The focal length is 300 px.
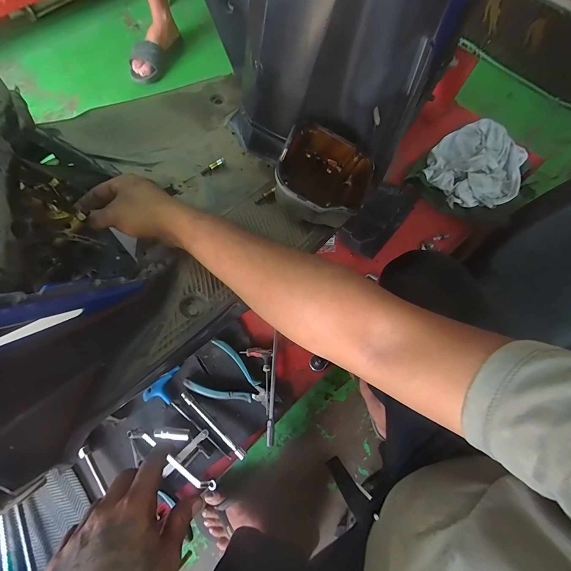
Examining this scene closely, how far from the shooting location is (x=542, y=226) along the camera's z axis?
956mm

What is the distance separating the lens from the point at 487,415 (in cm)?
18.7

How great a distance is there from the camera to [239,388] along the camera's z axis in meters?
0.59

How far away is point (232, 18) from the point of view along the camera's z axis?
0.47 m

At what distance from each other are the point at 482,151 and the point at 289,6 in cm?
61.3

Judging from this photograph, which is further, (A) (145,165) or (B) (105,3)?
(B) (105,3)

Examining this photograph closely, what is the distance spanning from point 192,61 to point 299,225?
1062mm

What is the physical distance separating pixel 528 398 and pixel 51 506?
736 mm

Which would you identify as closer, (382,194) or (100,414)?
(100,414)

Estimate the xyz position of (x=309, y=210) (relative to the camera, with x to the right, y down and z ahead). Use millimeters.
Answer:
(31, -95, 376)

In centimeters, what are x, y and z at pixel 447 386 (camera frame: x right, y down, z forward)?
(11.4, 7.1, 20.9)

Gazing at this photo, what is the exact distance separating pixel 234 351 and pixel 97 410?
1.132 feet

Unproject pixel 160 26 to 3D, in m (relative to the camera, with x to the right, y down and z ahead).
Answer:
(-0.452, -0.934, 1.078)

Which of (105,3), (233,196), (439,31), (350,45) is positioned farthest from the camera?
(105,3)

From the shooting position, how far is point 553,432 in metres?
0.16

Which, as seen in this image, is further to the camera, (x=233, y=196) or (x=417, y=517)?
(x=233, y=196)

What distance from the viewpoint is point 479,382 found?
0.19 meters

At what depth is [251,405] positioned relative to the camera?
1.874 ft

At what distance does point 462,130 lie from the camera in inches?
30.55

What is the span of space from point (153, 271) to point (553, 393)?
334mm

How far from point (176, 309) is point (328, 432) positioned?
21.67 inches

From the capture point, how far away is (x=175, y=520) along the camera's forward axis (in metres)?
0.26

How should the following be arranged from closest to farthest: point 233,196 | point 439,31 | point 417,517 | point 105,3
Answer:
point 439,31, point 417,517, point 233,196, point 105,3
